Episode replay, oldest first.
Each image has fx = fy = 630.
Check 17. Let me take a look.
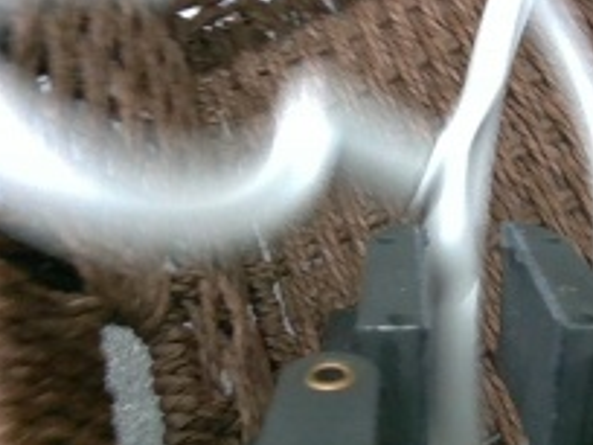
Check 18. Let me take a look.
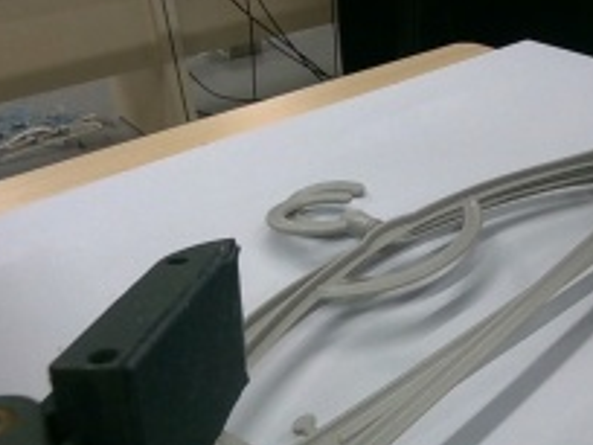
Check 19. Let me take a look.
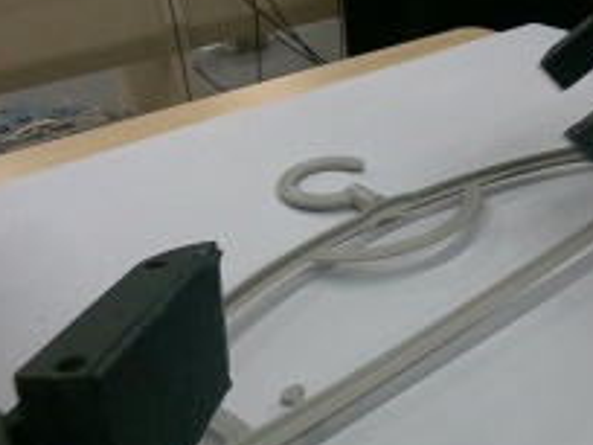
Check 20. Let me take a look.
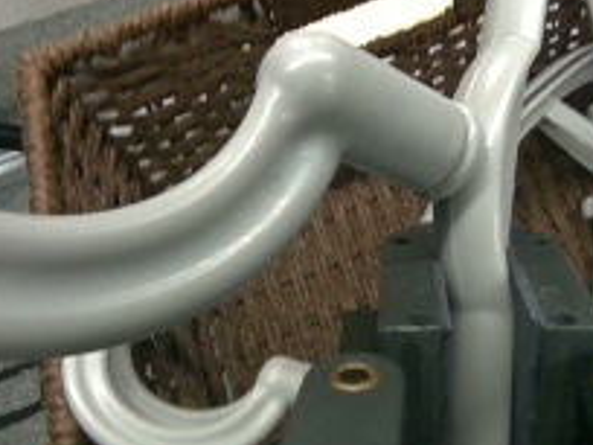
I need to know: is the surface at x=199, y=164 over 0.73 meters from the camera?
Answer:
No.
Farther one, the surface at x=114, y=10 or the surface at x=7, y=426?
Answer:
surface at x=114, y=10
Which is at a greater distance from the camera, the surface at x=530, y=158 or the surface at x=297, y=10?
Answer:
surface at x=530, y=158
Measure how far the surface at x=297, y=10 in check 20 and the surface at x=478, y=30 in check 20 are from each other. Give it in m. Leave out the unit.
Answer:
0.089
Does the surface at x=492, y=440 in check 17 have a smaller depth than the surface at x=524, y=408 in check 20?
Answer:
No.
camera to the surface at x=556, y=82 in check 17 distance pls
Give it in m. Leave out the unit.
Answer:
0.200
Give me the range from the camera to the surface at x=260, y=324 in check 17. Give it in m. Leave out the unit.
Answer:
0.203
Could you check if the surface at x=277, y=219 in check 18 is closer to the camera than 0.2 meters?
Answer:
No.
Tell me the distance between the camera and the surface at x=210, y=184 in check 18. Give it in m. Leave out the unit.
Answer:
0.463
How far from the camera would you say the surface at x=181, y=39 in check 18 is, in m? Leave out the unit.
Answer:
1.810
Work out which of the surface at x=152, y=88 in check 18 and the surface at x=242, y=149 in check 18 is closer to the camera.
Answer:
surface at x=242, y=149 in check 18
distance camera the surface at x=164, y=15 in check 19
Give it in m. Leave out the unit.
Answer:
1.755
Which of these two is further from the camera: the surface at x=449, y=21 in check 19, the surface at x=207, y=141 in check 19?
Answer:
surface at x=449, y=21 in check 19
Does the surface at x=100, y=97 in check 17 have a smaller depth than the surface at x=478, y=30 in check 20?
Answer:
Yes.
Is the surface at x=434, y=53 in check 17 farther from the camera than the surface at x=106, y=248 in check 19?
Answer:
No.
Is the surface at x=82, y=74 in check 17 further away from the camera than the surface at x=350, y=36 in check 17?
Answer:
No.
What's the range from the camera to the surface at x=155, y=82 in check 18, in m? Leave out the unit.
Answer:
1.915
